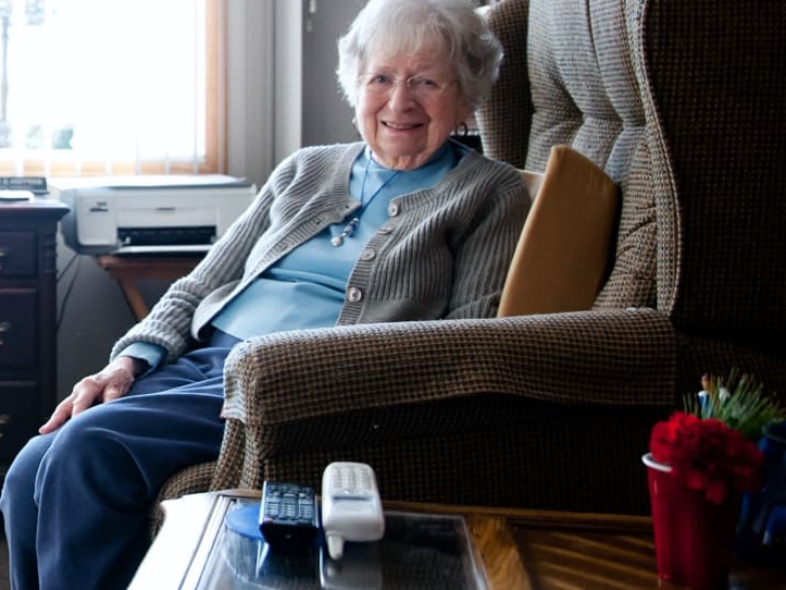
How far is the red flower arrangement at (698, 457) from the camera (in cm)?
106.9
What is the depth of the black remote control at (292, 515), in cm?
112.3
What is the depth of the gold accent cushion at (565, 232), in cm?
167.6
